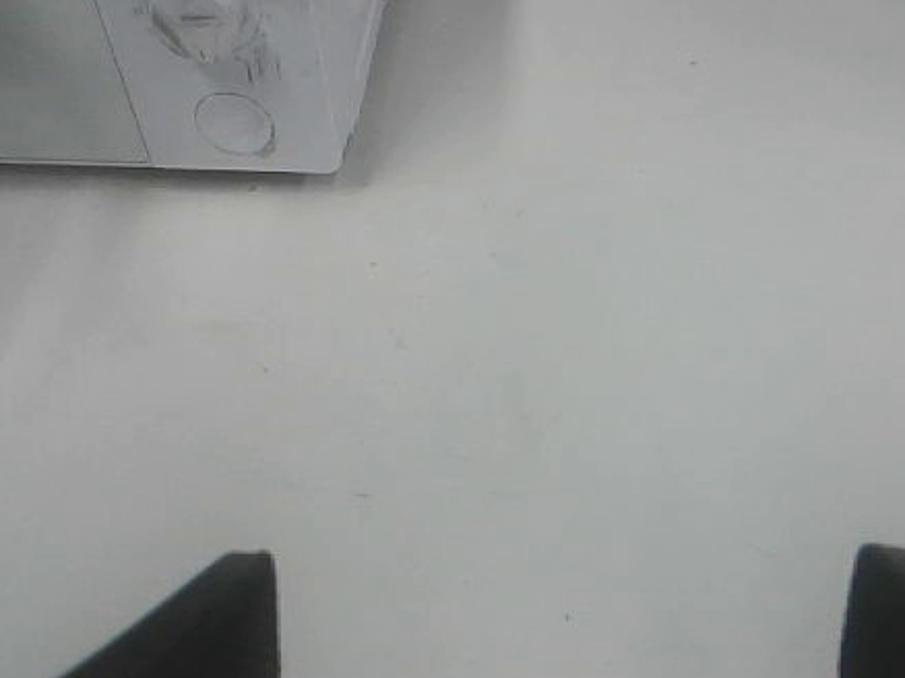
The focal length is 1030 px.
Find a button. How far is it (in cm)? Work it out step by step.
Pixel: (234, 125)
Edge pixels: (197, 124), (271, 124)
Apparent size = 271 - 197 = 74 px
True size ~ 3.5 cm
Depth = focal length * true size / apparent size = 1030 * 3.5 / 74 = 48.7 cm
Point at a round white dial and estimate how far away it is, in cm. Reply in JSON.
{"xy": [201, 11], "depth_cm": 43.0}
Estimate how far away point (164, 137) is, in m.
0.50
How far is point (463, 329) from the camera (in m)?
0.47
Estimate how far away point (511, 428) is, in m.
0.44
